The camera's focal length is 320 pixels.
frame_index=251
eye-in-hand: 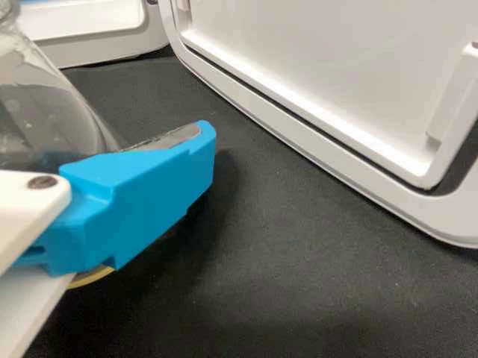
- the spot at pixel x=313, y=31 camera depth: 148 mm
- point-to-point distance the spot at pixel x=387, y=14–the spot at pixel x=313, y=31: 36 mm
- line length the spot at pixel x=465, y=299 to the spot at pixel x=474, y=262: 20 mm
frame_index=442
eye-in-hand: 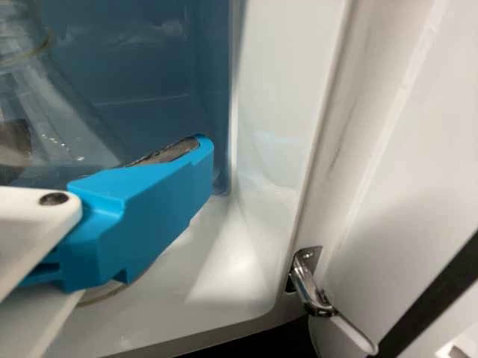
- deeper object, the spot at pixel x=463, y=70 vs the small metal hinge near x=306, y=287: The small metal hinge near x=306, y=287
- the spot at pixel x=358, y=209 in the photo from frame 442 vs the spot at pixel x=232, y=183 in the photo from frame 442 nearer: The spot at pixel x=358, y=209 in the photo from frame 442
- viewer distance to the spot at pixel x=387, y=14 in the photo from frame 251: 117 mm
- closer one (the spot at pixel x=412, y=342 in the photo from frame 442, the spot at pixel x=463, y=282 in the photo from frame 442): The spot at pixel x=463, y=282 in the photo from frame 442
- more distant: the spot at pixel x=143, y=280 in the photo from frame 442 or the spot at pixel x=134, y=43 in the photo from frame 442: The spot at pixel x=134, y=43 in the photo from frame 442
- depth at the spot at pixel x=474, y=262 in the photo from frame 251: 143 mm
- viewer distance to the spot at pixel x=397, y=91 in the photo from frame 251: 127 mm
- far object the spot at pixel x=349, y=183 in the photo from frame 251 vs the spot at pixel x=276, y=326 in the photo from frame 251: The spot at pixel x=349, y=183 in the photo from frame 251
